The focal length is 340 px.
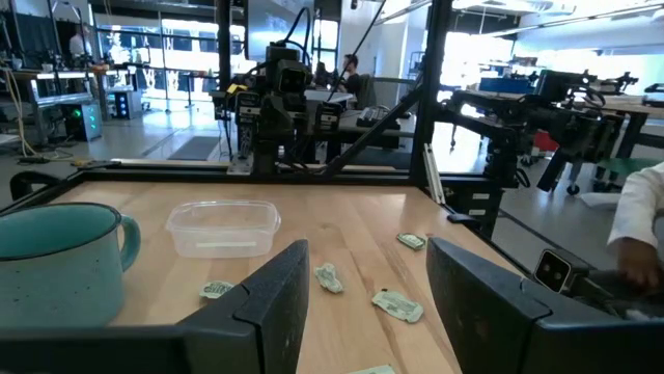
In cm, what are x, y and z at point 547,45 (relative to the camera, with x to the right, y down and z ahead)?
(305.9, -209.2, 478.7)

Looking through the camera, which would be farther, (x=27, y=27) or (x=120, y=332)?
(x=27, y=27)

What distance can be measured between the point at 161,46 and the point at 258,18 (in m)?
4.18

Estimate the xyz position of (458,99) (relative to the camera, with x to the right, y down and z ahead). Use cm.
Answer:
(33.6, -24.9, 91.4)

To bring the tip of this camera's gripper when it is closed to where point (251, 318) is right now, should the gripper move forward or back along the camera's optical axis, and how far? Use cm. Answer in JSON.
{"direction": "back", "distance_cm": 5.0}

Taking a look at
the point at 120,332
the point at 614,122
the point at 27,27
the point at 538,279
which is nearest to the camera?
the point at 120,332

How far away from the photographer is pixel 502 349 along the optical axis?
67 mm

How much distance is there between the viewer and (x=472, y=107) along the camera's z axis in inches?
35.89

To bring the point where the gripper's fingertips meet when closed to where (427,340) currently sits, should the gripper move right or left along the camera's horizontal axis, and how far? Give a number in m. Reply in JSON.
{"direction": "right", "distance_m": 0.082}

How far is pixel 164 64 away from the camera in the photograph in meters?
4.60

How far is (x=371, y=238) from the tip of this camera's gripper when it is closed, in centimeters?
43.2

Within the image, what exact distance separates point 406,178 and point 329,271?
44.5 centimetres

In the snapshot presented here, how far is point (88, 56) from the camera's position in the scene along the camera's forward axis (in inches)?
161.38

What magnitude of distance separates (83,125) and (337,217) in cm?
425.6

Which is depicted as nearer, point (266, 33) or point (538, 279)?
point (538, 279)

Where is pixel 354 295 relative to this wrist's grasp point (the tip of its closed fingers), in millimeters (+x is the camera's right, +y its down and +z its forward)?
(12, 103, 280)

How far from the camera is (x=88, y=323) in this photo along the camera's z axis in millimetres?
301

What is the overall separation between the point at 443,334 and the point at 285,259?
0.31 metres

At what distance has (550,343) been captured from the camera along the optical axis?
5.4 centimetres

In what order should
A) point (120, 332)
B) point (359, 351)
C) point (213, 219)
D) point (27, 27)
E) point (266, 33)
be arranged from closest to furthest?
point (120, 332) < point (359, 351) < point (213, 219) < point (266, 33) < point (27, 27)

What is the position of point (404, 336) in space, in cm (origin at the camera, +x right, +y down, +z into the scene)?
(6.9, 14.5, 33.3)

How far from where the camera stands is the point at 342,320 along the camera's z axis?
0.35 m

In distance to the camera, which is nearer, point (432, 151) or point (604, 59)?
point (432, 151)

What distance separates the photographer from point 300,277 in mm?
88

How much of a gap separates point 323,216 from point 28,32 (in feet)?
15.80

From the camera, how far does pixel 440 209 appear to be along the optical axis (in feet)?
2.23

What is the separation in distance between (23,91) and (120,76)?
136.8cm
